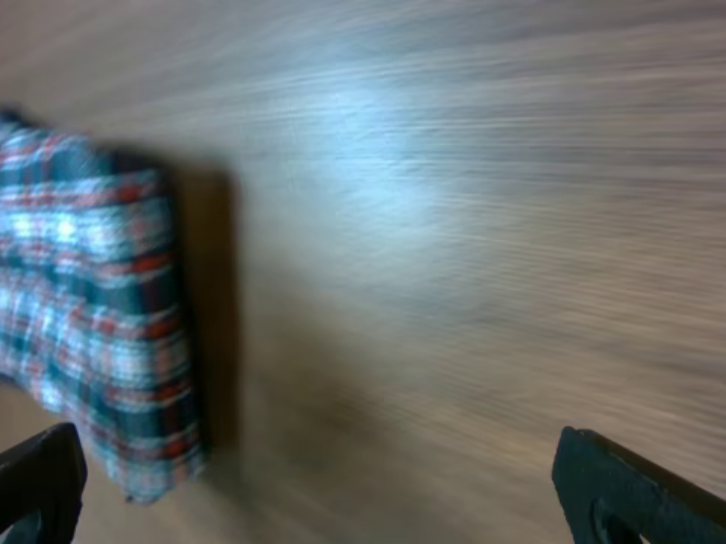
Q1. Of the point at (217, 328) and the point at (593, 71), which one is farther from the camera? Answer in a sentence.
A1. My answer is the point at (217, 328).

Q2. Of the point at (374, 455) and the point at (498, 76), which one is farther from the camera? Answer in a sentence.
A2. My answer is the point at (374, 455).

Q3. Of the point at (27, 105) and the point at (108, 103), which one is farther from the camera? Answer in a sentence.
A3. My answer is the point at (27, 105).

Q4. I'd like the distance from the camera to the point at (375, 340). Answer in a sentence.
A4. I'd estimate 219 mm.

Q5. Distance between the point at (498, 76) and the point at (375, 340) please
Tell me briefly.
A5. Just about 116 mm.

